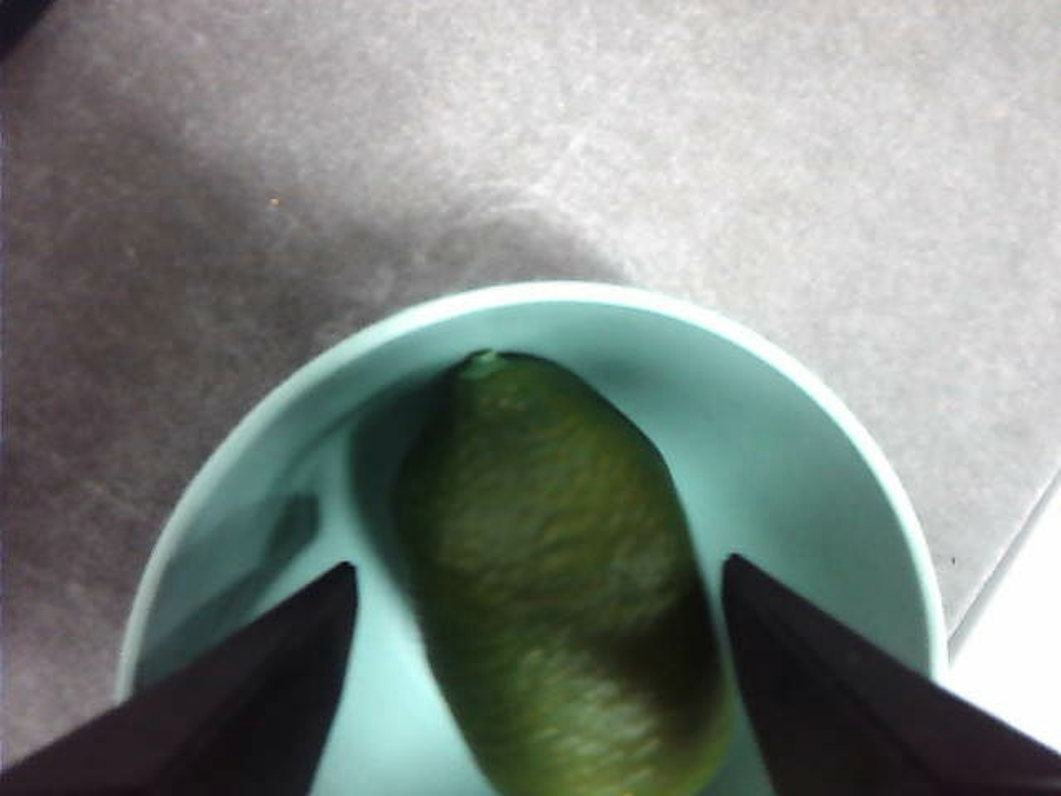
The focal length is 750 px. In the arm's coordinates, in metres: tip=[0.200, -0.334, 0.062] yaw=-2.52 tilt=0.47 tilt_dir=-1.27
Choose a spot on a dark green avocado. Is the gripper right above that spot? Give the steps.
Dark green avocado: at (556, 563)
Going straight down, the gripper lands at: (548, 580)
Offset right in the image ≈ -0.002 m
Offset up in the image ≈ 0.005 m
Image right, in the arm's axes = (cos(yaw), sin(yaw)) = (cos(-2.52), sin(-2.52)) = (-0.813, -0.582)
Image up, in the arm's axes = (-sin(yaw), cos(yaw)) = (0.582, -0.813)
Move = offset right × image right + offset up × image up = -0.002 × (-0.813, -0.582) + 0.005 × (0.582, -0.813) = (0.005, -0.003) m
Goal = tip + move = (0.200, -0.334) + (0.005, -0.003) = (0.205, -0.337) m
Distance to move = √(0.005² + (-0.003)²) = 0.006 m
Lined up (within 0.02 m)? 0.006 < 0.02, so yes
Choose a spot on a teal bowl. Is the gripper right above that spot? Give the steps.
Teal bowl: at (804, 448)
Going straight down, the gripper lands at: (548, 580)
Offset right in the image ≈ 0.042 m
Offset up in the image ≈ 0.021 m
Image right, in the arm's axes = (cos(yaw), sin(yaw)) = (cos(-2.52), sin(-2.52)) = (-0.813, -0.582)
Image up, in the arm's axes = (-sin(yaw), cos(yaw)) = (0.582, -0.813)
Move = offset right × image right + offset up × image up = 0.042 × (-0.813, -0.582) + 0.021 × (0.582, -0.813) = (-0.022, -0.042) m
Goal = tip + move = (0.200, -0.334) + (-0.022, -0.042) = (0.178, -0.376) m
Distance to move = √((-0.022)² + (-0.042)²) = 0.047 m
Lined up (within 0.02 m)? 0.047 ≥ 0.02, so no
